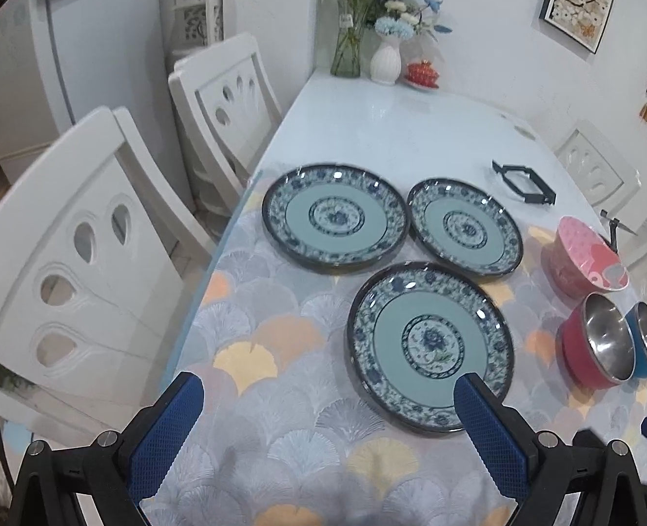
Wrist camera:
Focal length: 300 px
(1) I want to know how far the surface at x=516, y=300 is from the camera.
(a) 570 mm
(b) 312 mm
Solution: b
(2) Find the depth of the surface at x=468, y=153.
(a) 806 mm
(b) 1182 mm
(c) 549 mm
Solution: c
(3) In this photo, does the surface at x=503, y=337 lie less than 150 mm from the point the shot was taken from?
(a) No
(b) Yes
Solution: a
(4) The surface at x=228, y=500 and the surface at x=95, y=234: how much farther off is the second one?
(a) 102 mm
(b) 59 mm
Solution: a
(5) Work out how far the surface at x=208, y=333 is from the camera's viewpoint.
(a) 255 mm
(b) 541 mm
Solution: a
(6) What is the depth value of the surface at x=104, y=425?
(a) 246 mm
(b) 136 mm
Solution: a
